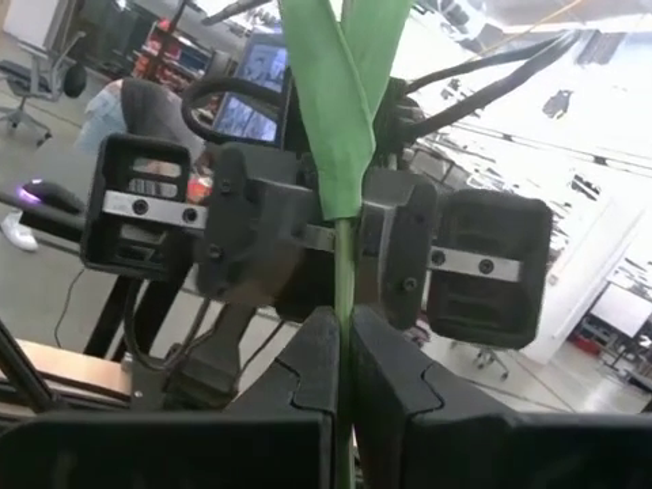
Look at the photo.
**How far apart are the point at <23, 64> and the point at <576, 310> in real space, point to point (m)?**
Best guess: 5.641 m.

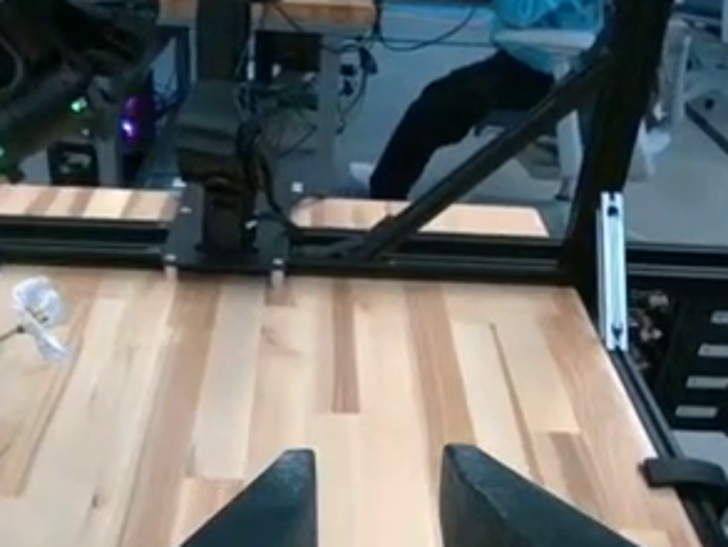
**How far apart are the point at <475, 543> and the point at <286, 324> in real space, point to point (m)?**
Best guess: 0.673 m.

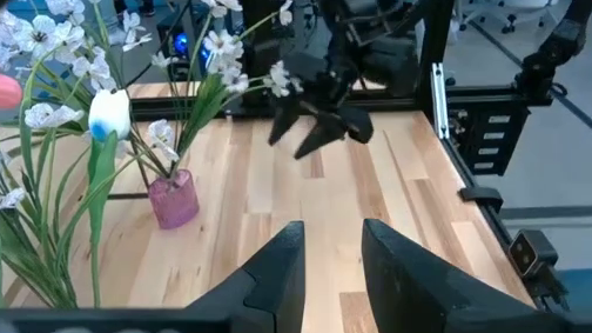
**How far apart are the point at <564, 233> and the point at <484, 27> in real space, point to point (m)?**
Best guess: 2.772 m.

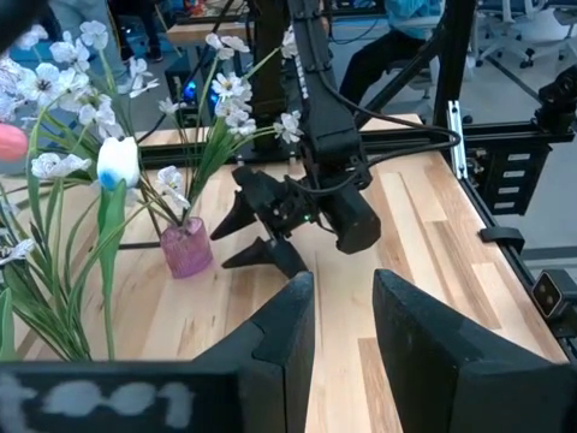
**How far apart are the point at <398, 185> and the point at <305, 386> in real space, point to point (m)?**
Best guess: 0.677 m.

